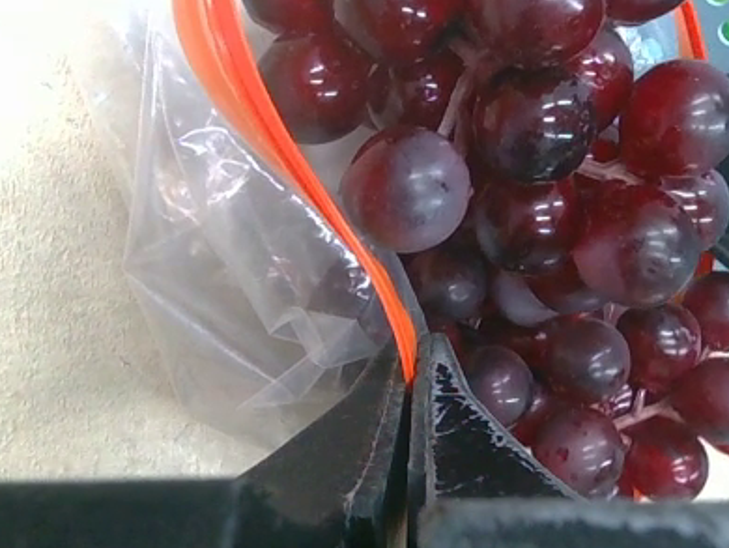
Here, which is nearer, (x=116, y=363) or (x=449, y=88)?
(x=449, y=88)

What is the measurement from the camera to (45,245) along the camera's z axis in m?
0.158

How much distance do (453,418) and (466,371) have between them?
3.6 cm

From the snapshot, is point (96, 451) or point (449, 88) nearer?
point (449, 88)

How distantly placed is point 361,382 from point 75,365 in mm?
74

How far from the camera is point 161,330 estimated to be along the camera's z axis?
0.561ft

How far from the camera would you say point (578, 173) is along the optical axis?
0.438ft

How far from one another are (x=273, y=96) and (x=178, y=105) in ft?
0.135

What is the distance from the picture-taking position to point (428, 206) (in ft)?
0.389

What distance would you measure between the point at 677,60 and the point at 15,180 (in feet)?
0.427

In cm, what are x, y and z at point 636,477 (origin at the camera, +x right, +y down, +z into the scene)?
(5.7, 4.3, 14.9)

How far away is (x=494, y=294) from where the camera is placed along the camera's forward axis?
0.140m

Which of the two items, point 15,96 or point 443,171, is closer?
point 443,171

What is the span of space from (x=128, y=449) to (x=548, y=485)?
11.5 centimetres

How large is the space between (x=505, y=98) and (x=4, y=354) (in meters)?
0.110

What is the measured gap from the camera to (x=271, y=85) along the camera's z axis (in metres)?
0.131

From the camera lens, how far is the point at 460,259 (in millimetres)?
139

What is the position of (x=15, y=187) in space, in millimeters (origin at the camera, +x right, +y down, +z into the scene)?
(-69, -18, 154)

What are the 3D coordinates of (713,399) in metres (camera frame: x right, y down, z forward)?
(0.072, 0.026, 0.144)

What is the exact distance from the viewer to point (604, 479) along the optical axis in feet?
0.462

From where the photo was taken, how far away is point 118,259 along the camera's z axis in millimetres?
166
